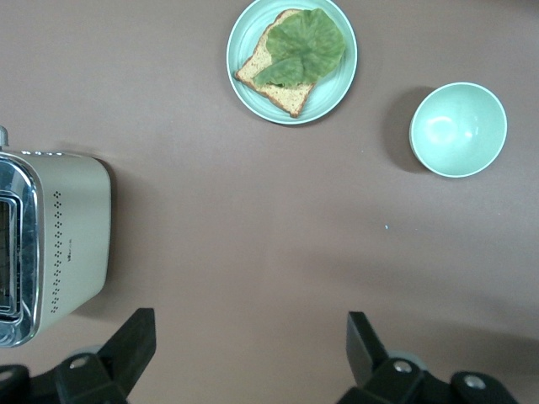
The estimated width of the green bowl is 13.4 centimetres.
The range from the camera to the green bowl is 50.4 centimetres.
From the toaster located at [67, 244] to the green bowl located at [458, 129] it is 60.2 centimetres.
Looking through the camera, the toaster is about 45.0 centimetres away.
